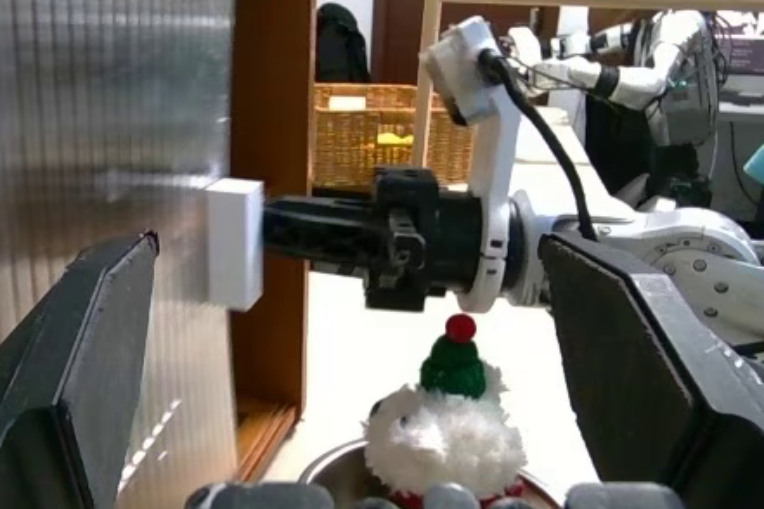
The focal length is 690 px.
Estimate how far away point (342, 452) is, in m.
0.342
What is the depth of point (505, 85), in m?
0.299
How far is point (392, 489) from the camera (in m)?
0.315
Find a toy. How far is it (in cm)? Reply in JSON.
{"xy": [439, 430], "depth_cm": 30.4}
